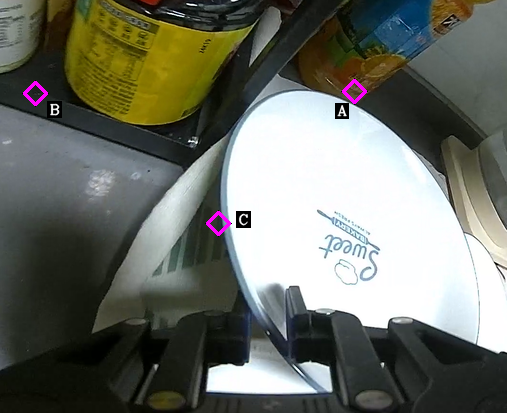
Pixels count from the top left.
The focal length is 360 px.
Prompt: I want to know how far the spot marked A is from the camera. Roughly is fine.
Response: approx. 12 inches

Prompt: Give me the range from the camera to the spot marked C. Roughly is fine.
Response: approx. 9 inches

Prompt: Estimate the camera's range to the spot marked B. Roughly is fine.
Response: approx. 7 inches

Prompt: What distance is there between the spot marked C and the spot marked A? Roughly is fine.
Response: approx. 7 inches

